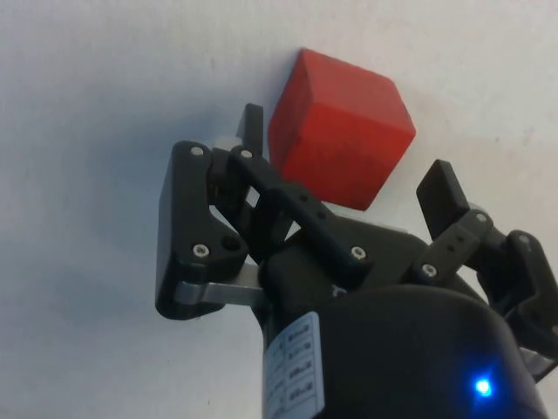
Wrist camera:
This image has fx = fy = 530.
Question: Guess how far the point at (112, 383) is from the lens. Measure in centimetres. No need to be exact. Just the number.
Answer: 43

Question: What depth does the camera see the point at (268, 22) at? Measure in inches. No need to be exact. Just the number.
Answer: 10

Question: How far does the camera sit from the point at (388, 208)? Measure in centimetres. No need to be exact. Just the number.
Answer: 33

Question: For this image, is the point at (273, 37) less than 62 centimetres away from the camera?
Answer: Yep

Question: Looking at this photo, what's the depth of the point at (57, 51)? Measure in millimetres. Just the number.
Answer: 249

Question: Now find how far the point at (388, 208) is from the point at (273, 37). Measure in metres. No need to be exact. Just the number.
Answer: 0.13

